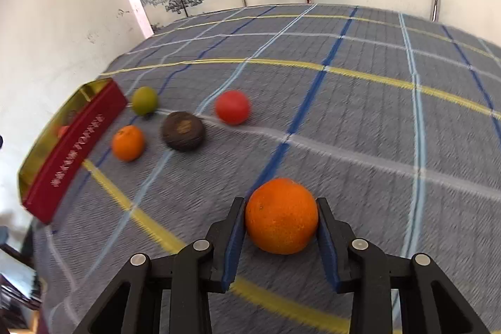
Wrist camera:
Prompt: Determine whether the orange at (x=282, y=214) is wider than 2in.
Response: No

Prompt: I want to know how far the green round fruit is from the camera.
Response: 8.2in

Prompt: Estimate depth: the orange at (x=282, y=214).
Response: 3.9in

